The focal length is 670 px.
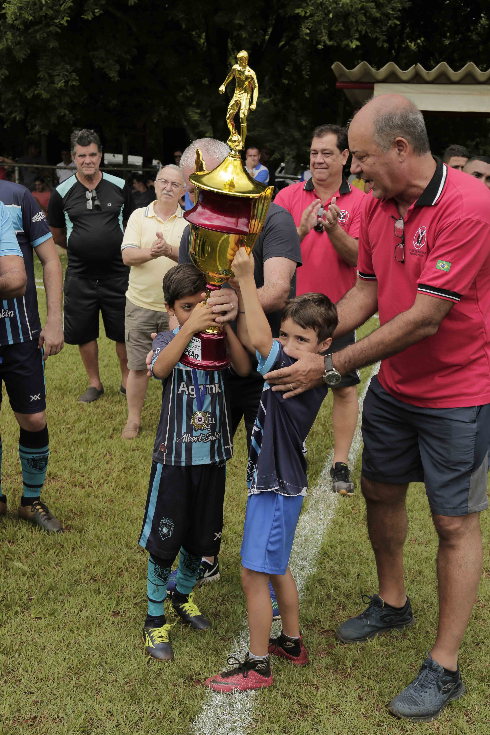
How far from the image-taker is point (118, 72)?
1608cm

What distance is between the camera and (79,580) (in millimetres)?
3512

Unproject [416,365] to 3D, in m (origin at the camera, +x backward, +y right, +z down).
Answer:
(-2.78, 0.71, -0.01)

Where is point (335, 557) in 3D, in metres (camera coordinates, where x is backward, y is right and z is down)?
(-3.89, 0.52, 1.10)

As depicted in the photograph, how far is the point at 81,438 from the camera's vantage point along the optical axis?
17.7 feet

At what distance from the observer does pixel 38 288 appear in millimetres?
11359

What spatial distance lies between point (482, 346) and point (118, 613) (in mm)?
2109

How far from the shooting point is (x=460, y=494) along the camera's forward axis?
2.69 m

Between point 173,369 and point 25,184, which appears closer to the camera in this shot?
point 173,369

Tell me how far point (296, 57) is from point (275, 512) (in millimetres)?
16555

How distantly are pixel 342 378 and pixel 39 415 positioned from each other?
1.78 metres

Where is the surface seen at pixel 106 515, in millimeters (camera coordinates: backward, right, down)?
(-4211, -870, 929)

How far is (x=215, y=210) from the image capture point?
97.7 inches

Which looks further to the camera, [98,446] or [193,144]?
[98,446]

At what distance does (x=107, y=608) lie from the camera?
129 inches

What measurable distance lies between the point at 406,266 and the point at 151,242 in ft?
10.6

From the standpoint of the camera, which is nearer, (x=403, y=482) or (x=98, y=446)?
(x=403, y=482)

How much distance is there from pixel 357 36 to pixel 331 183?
37.4 feet

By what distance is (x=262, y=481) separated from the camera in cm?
261

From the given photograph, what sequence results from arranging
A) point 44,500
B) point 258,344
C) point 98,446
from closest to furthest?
point 258,344 < point 44,500 < point 98,446

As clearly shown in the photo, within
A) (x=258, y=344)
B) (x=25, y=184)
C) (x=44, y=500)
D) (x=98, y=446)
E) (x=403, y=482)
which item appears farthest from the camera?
(x=25, y=184)

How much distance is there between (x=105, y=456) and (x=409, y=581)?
97.7 inches

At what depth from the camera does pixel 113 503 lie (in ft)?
14.4
